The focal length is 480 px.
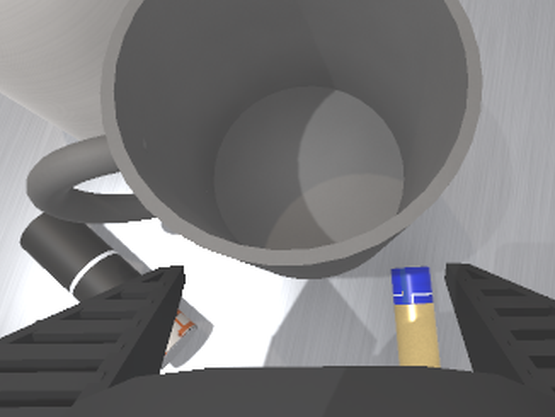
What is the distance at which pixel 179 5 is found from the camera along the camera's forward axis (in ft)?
0.40

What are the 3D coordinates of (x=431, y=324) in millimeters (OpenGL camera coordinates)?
(54, -40, -169)

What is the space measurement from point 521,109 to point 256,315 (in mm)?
137

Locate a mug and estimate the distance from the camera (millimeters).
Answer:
(280, 97), 199 millimeters

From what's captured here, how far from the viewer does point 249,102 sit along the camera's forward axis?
0.644 feet

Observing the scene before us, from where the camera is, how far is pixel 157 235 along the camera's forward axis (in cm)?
19.9

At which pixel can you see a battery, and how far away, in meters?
[414, 317], 0.169 meters

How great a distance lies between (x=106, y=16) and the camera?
12.9cm

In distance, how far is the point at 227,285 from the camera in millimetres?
192

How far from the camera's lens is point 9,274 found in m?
0.20

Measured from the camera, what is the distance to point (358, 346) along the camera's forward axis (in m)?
0.18

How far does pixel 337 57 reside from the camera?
168 millimetres

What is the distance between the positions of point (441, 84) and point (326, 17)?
0.05 meters

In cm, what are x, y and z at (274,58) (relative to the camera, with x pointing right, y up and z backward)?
(-0.1, 5.5, -17.2)
